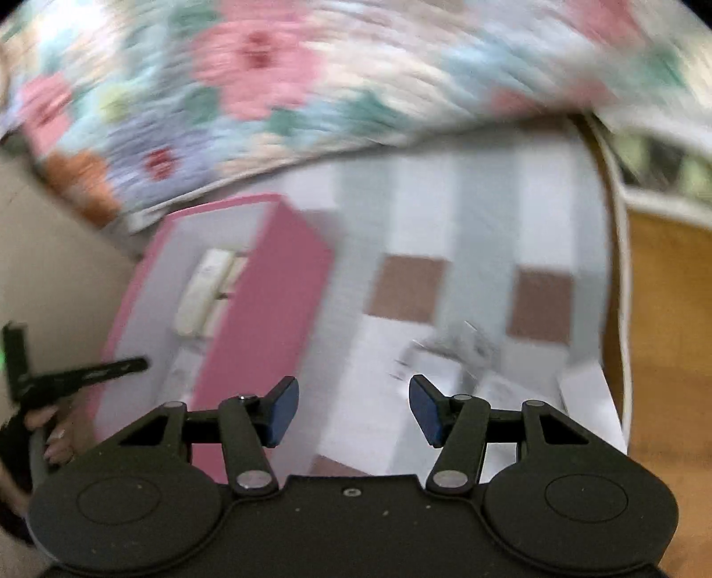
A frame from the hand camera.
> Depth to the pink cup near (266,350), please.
No pink cup in view.
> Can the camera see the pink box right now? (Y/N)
Y.
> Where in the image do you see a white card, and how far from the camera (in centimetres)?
(588,400), 19.9 cm
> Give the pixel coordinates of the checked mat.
(445,222)
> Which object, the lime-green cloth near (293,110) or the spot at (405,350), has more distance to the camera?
No lime-green cloth in view.
